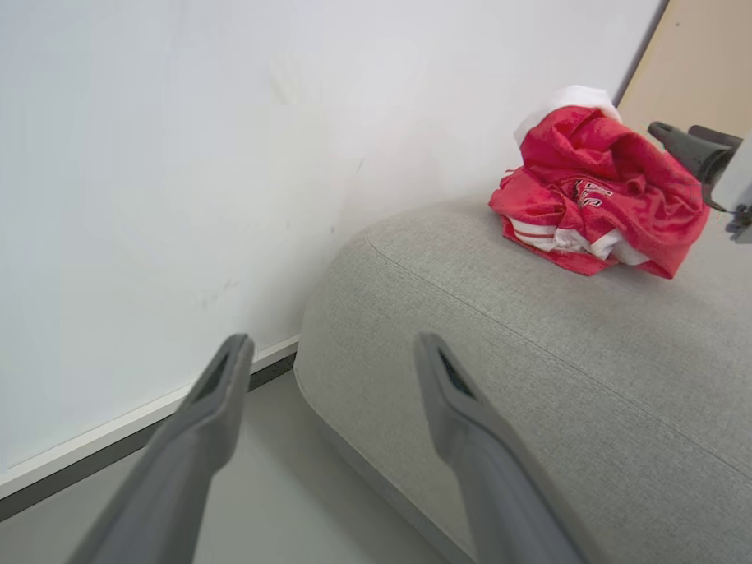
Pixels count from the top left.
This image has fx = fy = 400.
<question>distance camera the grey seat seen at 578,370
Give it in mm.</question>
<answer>About 306 mm.</answer>
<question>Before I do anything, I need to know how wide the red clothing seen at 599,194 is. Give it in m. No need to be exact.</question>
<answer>About 0.19 m.</answer>
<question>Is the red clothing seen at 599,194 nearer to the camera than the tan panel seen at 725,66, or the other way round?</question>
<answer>The red clothing.</answer>
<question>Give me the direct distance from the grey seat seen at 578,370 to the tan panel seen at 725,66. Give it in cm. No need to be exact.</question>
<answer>About 113 cm.</answer>
